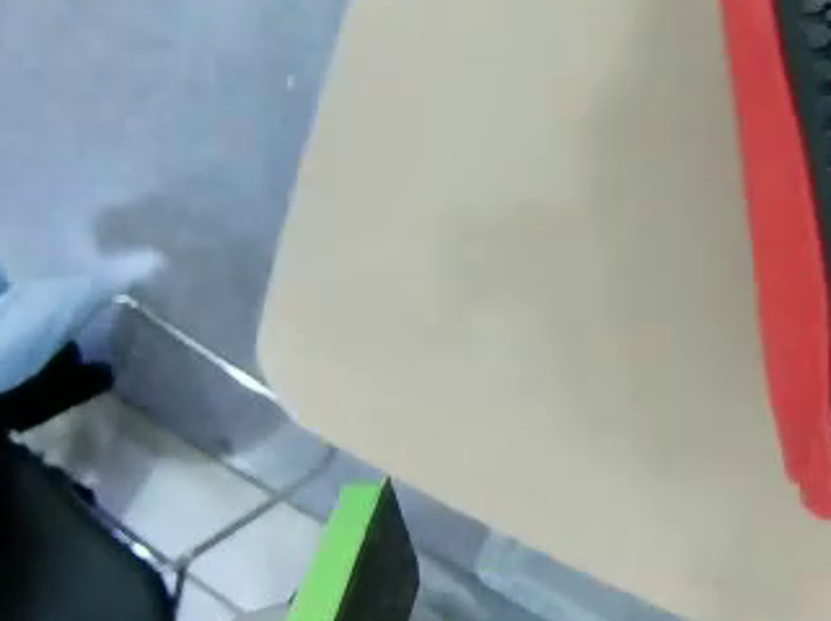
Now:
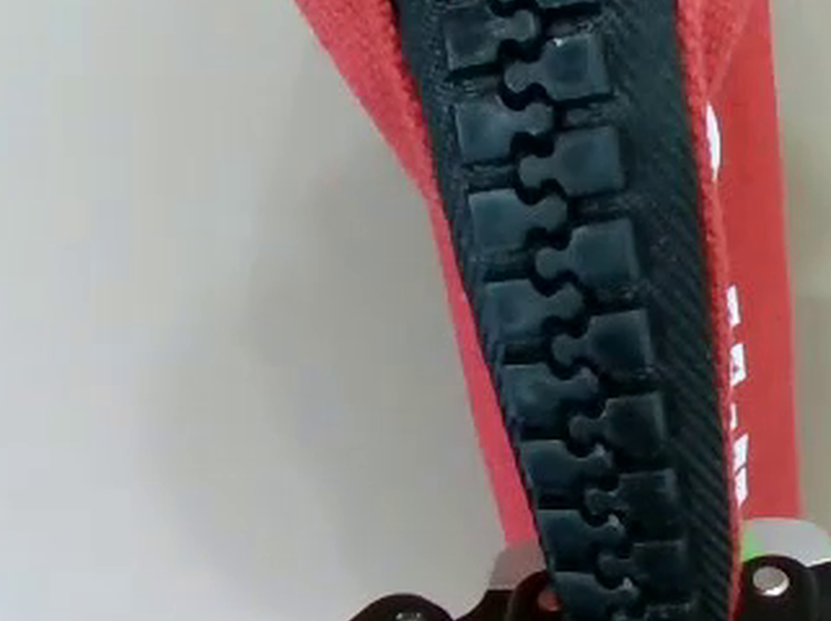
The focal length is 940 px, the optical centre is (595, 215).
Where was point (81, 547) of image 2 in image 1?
[475, 293]
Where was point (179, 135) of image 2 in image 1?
[638, 3]
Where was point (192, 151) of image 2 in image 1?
[645, 13]
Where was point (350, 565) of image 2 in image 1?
[684, 315]
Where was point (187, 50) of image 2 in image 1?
out of view
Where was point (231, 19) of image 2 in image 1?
out of view
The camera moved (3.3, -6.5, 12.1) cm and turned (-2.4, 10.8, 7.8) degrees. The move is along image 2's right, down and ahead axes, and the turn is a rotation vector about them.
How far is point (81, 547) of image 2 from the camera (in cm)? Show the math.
In image 1: (475, 293)
Lens distortion: too large to triangulate
Depth ~ 21.9 cm
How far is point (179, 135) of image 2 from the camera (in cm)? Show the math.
In image 1: (638, 3)
Lens distortion: too large to triangulate
Depth ~ 18.4 cm
